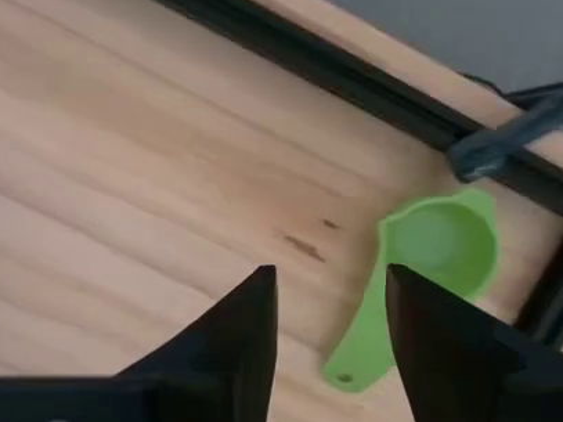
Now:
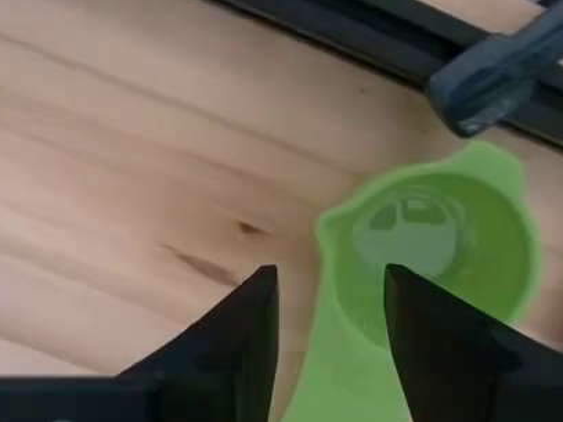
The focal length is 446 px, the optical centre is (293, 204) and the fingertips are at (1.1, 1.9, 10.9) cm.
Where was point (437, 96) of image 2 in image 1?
[452, 159]
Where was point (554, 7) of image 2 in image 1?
[523, 116]
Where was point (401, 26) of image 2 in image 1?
[433, 115]
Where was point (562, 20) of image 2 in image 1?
[526, 123]
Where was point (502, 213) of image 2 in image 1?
[483, 230]
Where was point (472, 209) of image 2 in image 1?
[465, 226]
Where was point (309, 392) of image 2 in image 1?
[358, 329]
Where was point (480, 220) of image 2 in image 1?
[469, 233]
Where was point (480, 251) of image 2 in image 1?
[466, 253]
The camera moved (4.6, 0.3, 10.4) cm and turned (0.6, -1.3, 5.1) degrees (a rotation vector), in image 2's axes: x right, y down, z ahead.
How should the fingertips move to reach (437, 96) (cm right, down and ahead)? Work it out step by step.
In image 1: (452, 159)
Lens distortion: small
Corrected for the turn = (452, 159) rotated by (-0.6, 1.3, -5.1) degrees = (459, 149)
Parallax in y = 149 - 96 = 53 px
Pixels from centre = 149 - 204 = -55 px
Depth = (focal length · move down - pixels from centre · move ahead) / parallax = (446 · 0.3 - (-55) · 10.4) / 53 = (133.8 - (-572)) / 53 = 705.8 / 53 = 13.3 cm
Right of the camera = (x - centre x) · depth / focal length = (437 - 293) · 13.3 / 446 = 4.3 cm
Down from the camera = (y - centre y) · depth / focal length = (96 - 204) · 13.3 / 446 = -3.2 cm
From the fingertips = (right, down, depth) - fingertips = (4.3, -3.2, 13.3) - (1.1, 1.9, 10.9) = (3.2, -5.1, 2.4) cm
Between the fingers? no
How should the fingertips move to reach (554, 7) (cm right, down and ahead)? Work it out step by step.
In image 1: (523, 116)
Lens distortion: small
Corrected for the turn = (523, 116) rotated by (-0.6, 1.3, -5.1) degrees = (527, 99)
Parallax in y = 99 - 7 = 92 px
Pixels from centre = 99 - 204 = -105 px
Depth = (focal length · move down - pixels from centre · move ahead) / parallax = (446 · 0.3 - (-105) · 10.4) / 92 = (133.8 - (-1092)) / 92 = 1225.8 / 92 = 13.3 cm
Right of the camera ≈ 7.9 cm
Down from the camera ≈ -6.0 cm
From the fingertips = (right, down, depth) - fingertips = (7.9, -6.0, 13.3) - (1.1, 1.9, 10.9) = (6.8, -7.9, 2.4) cm
Between the fingers? no
